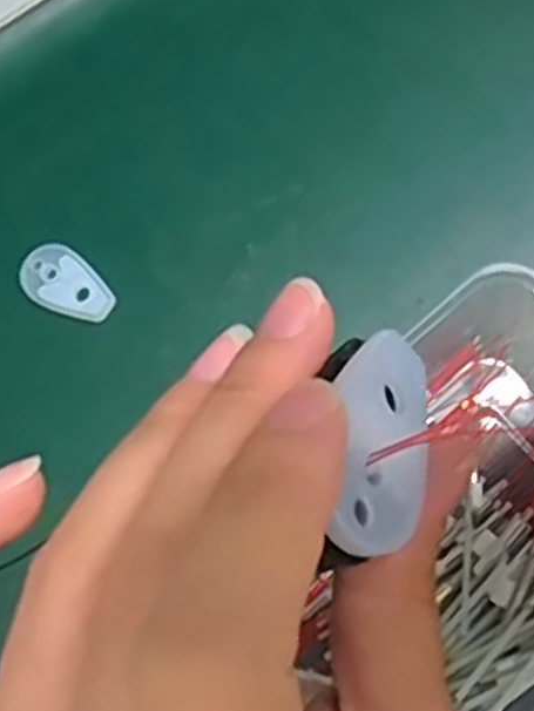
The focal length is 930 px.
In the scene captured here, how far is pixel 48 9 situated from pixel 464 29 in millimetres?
158

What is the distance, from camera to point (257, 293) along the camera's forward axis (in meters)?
0.337

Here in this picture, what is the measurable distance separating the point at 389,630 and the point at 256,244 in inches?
8.66

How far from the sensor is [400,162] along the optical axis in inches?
13.23

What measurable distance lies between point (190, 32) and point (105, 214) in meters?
0.076

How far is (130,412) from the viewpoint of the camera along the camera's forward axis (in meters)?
0.335

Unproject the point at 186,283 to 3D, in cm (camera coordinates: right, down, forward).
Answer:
(-2.9, -2.6, 34.2)

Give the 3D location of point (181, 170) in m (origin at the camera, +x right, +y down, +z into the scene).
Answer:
(-0.031, -0.068, 0.347)

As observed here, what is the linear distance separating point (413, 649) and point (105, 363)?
0.718ft

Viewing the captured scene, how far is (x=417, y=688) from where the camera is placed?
0.140 meters

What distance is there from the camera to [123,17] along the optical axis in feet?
1.164

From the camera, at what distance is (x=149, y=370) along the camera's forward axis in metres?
0.336

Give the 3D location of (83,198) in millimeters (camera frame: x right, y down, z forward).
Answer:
(-67, -58, 350)

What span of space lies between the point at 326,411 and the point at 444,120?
0.245m

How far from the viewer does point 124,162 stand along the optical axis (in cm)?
35.1

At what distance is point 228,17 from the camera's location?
35.3 centimetres

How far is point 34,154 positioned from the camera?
13.97 inches

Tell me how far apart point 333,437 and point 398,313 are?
0.705ft
